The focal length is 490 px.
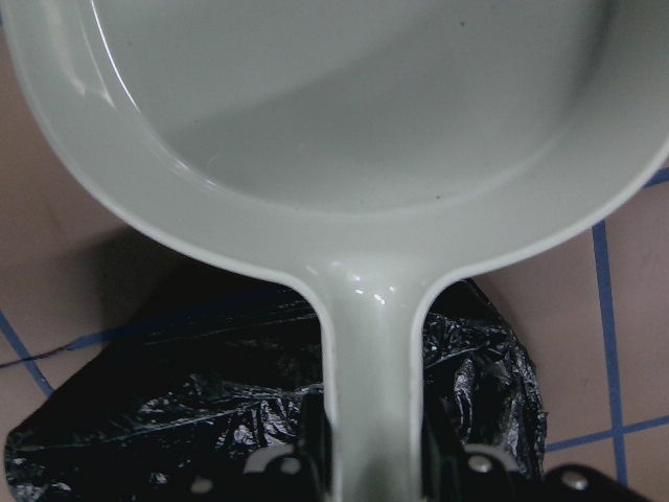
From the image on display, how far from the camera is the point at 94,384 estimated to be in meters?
0.32

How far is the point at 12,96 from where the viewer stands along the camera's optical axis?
1.079 feet

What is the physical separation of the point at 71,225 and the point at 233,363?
0.18m

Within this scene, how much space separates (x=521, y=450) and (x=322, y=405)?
21.4 cm

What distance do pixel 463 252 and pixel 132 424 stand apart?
0.23 meters

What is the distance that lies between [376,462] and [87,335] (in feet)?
1.10

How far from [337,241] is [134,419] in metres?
0.19

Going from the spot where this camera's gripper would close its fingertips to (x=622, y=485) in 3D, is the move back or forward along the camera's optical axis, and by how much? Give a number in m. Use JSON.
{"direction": "back", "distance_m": 0.057}

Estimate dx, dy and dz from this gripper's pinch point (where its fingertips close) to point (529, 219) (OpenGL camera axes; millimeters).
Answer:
(56, 69, -11)

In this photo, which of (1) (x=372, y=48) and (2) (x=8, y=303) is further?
(2) (x=8, y=303)

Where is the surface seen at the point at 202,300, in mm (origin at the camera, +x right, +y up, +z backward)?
(-108, -40, -391)

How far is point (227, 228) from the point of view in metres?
0.18

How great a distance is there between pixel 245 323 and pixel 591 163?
243 mm

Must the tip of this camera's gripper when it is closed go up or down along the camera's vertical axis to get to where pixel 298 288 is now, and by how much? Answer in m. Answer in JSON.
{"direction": "up", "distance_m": 0.045}

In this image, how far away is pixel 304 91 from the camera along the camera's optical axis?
0.20 m

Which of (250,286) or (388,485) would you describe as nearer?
(388,485)

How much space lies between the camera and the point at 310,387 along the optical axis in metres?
0.27

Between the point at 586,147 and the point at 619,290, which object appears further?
the point at 619,290

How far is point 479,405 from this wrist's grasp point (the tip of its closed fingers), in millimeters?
152

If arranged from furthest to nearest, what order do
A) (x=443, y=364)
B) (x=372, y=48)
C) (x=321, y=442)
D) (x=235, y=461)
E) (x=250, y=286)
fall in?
(x=235, y=461)
(x=250, y=286)
(x=443, y=364)
(x=372, y=48)
(x=321, y=442)

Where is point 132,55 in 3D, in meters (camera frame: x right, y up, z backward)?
(-0.081, 0.077, -0.193)

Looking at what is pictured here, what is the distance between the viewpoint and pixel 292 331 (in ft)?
1.01

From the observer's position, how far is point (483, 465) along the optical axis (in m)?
0.11

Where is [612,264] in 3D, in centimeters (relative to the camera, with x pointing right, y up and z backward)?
(21.4, -1.0, -37.8)

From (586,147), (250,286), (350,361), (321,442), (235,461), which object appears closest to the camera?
(321,442)

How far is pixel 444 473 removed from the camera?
0.395ft

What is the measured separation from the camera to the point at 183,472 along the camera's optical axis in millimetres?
398
